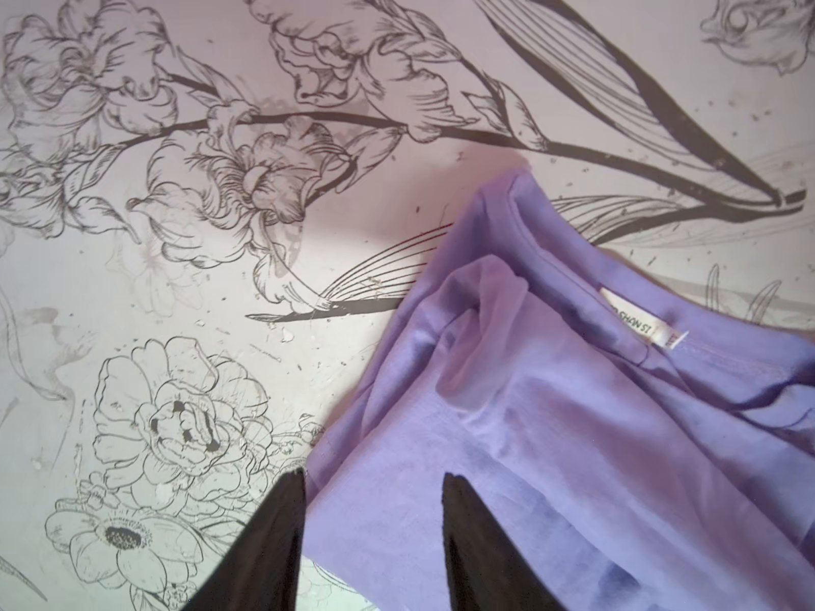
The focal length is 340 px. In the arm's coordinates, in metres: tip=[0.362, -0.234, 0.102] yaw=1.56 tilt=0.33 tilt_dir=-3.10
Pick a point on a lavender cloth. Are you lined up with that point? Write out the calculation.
Lavender cloth: pixel (674, 476)
Going straight down, the gripper lands at: (379, 390)
Gap right in the picture ≈ 0.121 m
Gap up in the picture ≈ -0.025 m
Picture right, in the arm's axes = (cos(yaw), sin(yaw)) = (cos(1.56), sin(1.56)) = (0.011, 1.000)
Picture up, in the arm's axes = (-sin(yaw), cos(yaw)) = (-1.000, 0.011)
Move = gap right × picture right + gap up × picture up = 0.121 × (0.011, 1.000) + (-0.025) × (-1.000, 0.011) = (0.026, 0.121) m
Target = tip + move = (0.362, -0.234) + (0.026, 0.121) = (0.388, -0.113) m
Length of the move = √(0.026² + 0.121²) = 0.124 m
Lined up (within 0.02 m)? 0.124 ≥ 0.02, so no
